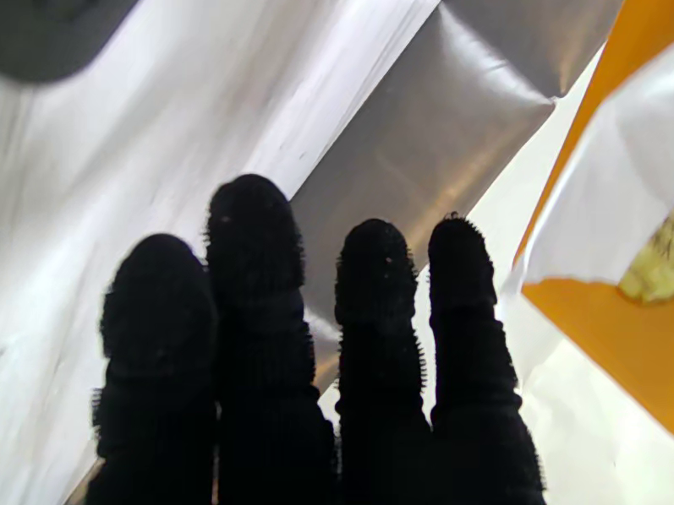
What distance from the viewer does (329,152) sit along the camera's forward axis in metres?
0.56

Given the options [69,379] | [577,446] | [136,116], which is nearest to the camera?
[136,116]

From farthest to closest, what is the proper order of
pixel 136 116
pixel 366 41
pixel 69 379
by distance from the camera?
pixel 366 41, pixel 69 379, pixel 136 116

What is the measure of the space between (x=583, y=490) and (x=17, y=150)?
2.183 feet

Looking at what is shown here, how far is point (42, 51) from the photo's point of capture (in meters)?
0.08

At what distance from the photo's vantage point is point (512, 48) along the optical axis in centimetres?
56.0

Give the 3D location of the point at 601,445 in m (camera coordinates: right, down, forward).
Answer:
(0.332, 0.243, 0.552)

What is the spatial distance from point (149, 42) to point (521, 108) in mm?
522

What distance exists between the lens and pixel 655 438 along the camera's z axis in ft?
1.80

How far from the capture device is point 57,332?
0.22 meters

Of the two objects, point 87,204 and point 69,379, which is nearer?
point 87,204

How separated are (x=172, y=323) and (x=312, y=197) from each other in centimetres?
49.3

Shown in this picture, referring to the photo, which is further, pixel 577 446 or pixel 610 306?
pixel 577 446

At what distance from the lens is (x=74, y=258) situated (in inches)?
7.35

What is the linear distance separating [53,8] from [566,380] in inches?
24.18

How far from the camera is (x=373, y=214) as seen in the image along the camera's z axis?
56.1 centimetres

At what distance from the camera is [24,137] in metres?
0.12

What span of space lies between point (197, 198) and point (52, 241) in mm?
105

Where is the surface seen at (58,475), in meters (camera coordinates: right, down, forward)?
(-0.257, 0.207, 0.440)

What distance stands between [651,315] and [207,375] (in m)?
0.16

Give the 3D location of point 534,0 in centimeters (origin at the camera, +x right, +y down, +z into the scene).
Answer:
(24.5, -31.4, 56.0)

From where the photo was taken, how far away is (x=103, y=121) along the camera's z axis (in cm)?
14.4

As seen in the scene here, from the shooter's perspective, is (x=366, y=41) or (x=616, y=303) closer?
(x=616, y=303)
